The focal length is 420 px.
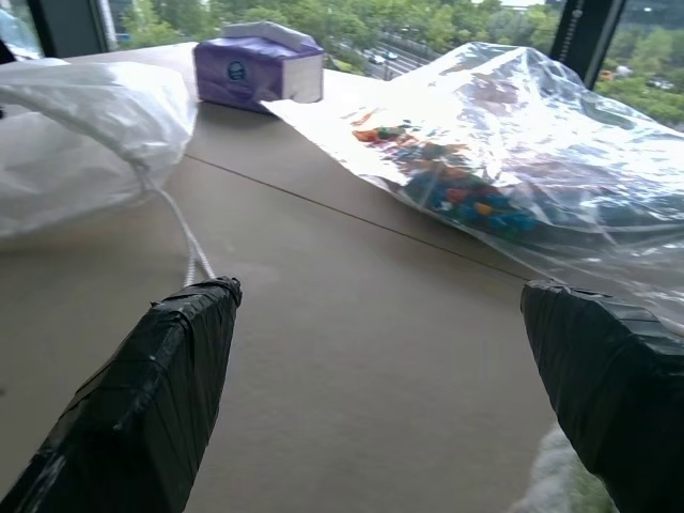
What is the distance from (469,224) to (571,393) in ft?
0.66

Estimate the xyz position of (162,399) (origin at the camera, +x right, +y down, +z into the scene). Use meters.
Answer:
(-0.025, 0.020, 0.060)

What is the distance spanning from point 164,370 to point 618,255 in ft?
0.82

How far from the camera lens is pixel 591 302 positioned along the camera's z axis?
0.07 m

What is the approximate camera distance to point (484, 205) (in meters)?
0.27

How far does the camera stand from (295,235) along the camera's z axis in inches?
11.03

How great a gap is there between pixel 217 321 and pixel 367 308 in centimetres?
14.3

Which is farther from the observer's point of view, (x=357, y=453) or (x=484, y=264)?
(x=484, y=264)

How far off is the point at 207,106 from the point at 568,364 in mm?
522

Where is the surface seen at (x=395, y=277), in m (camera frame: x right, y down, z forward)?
(0.035, 0.012, 0.246)

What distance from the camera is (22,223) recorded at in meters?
0.24

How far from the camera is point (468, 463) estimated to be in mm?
147

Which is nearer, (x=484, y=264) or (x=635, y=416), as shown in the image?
(x=635, y=416)

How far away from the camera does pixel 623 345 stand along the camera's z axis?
0.215ft

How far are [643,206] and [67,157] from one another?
339 mm

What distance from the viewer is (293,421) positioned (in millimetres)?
162

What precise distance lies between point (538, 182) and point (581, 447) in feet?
0.73

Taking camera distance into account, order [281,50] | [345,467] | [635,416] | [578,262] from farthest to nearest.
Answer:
1. [281,50]
2. [578,262]
3. [345,467]
4. [635,416]

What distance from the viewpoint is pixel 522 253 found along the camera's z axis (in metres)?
0.26

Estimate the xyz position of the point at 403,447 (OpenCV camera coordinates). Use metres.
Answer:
(0.024, 0.070, 0.154)

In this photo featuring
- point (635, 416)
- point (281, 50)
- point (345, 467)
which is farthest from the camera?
point (281, 50)

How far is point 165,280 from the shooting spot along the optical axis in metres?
0.23

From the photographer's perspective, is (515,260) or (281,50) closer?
(515,260)
